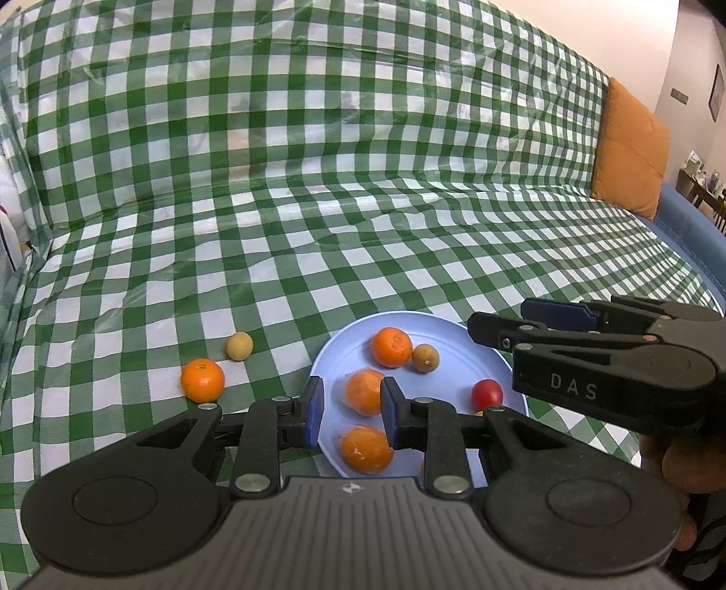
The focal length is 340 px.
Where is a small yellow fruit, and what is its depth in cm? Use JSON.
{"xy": [238, 347], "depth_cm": 29.0}
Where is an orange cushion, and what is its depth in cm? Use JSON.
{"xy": [618, 181], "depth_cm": 77.7}
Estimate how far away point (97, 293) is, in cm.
30.1
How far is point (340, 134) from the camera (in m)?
0.504
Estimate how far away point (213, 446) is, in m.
0.080
